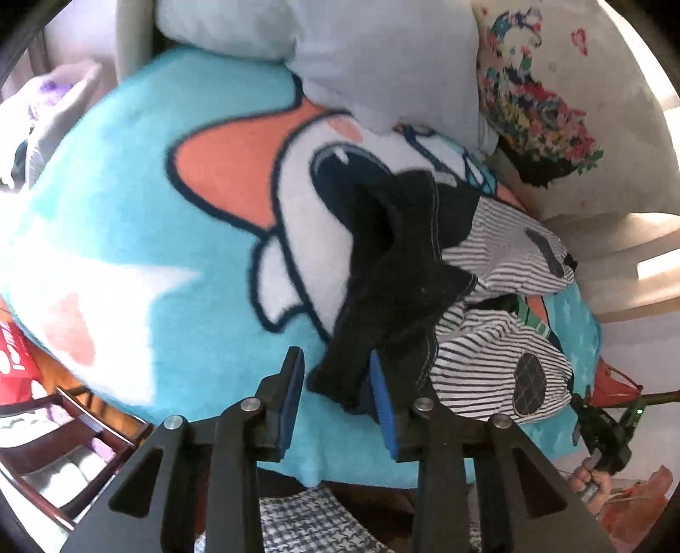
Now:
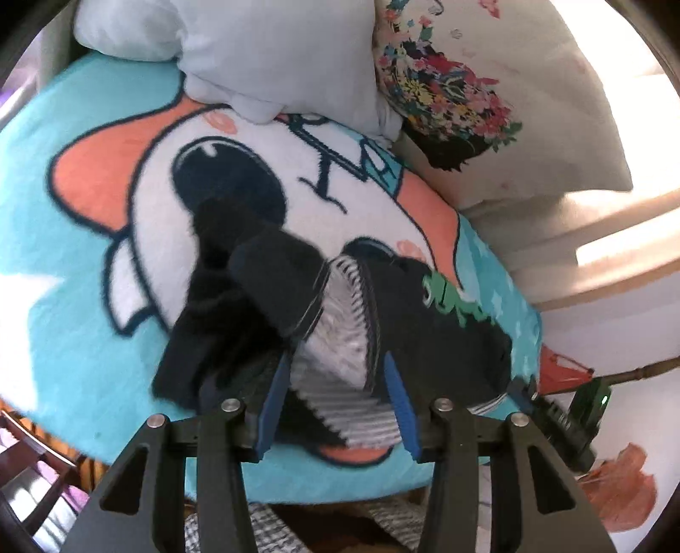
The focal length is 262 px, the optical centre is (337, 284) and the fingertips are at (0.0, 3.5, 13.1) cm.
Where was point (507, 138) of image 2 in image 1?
[590, 164]
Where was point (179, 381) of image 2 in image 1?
[346, 374]
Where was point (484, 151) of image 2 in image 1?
[570, 173]
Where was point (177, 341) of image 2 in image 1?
[341, 336]
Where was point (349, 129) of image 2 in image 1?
[453, 142]
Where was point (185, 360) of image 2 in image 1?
[353, 355]
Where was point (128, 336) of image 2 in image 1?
[277, 332]
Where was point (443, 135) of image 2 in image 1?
[536, 155]
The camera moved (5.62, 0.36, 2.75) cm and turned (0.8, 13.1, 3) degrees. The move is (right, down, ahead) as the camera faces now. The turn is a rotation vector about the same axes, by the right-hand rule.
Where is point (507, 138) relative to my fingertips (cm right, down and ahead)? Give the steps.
Same point in image 1: (590, 164)
Lens distortion: too large to triangulate
Estimated depth ≈ 19.3 cm
Right of the camera ≈ 17.2 cm
Down from the camera ≈ -14.8 cm
Offset = (right, down, depth) - fingertips = (17.2, -14.8, 19.3) - (0.0, 3.5, 13.1) = (17.2, -18.3, 6.2) cm
Between the fingers? no
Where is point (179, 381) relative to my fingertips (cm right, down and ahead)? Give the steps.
Same point in image 1: (346, 374)
Lens distortion: too large to triangulate
Estimated depth ≈ 11.2 cm
Right of the camera ≈ -8.3 cm
Down from the camera ≈ 5.0 cm
Offset = (right, down, depth) - fingertips = (-8.3, 5.0, 11.2) - (0.0, 3.5, 13.1) = (-8.3, 1.5, -1.9) cm
Between the fingers? no
